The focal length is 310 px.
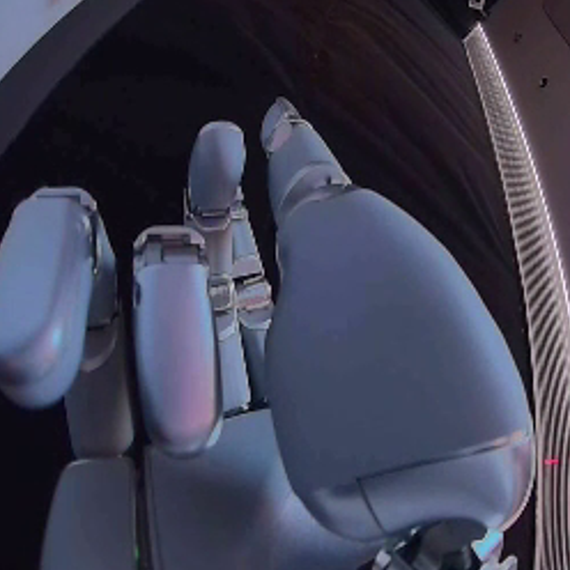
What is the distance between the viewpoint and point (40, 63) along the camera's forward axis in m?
0.181

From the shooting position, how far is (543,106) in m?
1.379

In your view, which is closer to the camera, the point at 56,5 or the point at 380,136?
the point at 56,5

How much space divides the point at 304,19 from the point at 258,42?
307 millimetres

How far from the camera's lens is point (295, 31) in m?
1.020

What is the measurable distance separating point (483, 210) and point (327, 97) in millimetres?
947

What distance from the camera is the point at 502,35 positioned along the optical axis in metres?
1.795

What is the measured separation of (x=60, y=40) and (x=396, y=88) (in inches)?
54.71

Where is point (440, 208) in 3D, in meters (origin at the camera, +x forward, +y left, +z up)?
(1.157, -0.636, 0.240)

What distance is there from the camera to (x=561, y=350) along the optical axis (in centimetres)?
104.9

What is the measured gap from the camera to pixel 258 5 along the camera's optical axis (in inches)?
37.90

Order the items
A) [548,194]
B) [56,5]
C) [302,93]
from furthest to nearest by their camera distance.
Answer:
[548,194], [302,93], [56,5]

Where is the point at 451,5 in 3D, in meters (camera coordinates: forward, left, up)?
(2.101, -1.538, 2.016)

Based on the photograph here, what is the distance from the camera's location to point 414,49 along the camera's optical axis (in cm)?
147.9

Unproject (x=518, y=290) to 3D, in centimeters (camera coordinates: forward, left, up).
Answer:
(132.4, -118.7, -6.3)

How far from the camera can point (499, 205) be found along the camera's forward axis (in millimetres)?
1461

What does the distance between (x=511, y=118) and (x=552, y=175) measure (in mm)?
495

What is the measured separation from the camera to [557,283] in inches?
44.84

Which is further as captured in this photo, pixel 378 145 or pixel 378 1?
pixel 378 1

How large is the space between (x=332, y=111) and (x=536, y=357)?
1250 mm

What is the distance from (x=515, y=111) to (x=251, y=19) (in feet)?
5.964

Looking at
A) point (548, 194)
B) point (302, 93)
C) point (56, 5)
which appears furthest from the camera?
point (548, 194)
